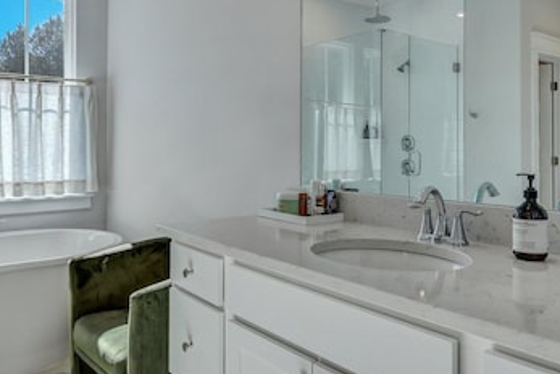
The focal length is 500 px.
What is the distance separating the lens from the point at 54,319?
9.02ft

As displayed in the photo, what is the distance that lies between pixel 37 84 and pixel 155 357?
2563 millimetres

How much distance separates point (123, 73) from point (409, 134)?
2.61 m

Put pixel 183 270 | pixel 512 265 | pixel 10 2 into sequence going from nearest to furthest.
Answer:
1. pixel 512 265
2. pixel 183 270
3. pixel 10 2

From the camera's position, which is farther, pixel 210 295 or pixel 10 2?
pixel 10 2

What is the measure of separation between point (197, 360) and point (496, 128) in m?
1.11

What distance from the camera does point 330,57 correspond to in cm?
191

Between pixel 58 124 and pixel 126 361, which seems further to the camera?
pixel 58 124

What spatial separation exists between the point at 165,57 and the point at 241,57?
0.89 m

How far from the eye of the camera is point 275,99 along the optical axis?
2159mm

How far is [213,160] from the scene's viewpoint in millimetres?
2591

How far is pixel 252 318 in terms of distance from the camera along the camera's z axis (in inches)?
51.1

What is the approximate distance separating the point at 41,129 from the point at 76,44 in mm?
713

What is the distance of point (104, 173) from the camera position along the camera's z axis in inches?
155

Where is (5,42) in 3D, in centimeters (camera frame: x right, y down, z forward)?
(-192, -102, 351)

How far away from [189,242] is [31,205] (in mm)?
2533

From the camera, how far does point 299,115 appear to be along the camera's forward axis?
2036 millimetres

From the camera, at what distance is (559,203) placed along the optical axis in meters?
1.24

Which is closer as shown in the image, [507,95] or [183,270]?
[507,95]

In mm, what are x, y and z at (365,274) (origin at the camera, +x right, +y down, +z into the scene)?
(175, 176, 1029)

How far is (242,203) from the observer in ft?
7.81

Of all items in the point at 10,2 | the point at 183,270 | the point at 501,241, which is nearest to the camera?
the point at 501,241

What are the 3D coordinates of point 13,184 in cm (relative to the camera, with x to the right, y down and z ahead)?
(-181, -3, 348)
